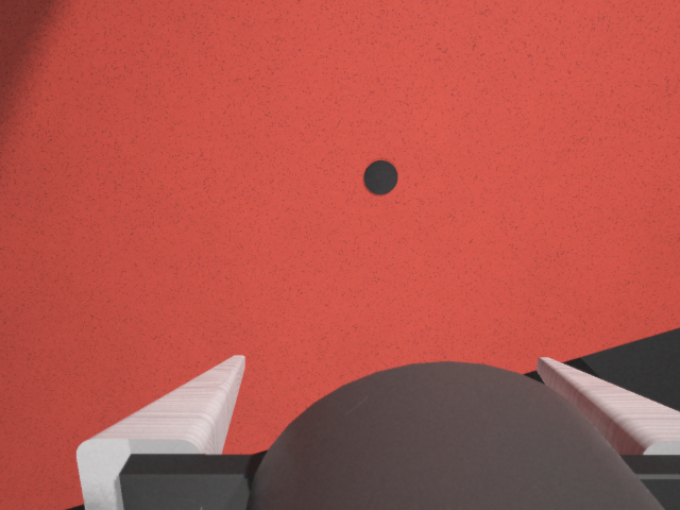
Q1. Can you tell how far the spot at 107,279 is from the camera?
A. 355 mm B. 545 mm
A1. A.

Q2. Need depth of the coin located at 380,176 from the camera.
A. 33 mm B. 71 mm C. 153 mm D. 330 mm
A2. D.

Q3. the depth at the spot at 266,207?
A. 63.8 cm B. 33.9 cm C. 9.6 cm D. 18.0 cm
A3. B.

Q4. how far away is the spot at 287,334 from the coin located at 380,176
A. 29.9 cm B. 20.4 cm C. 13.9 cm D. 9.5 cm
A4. C.

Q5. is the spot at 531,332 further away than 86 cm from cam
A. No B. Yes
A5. A.

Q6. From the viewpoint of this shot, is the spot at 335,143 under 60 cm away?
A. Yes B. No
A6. A.

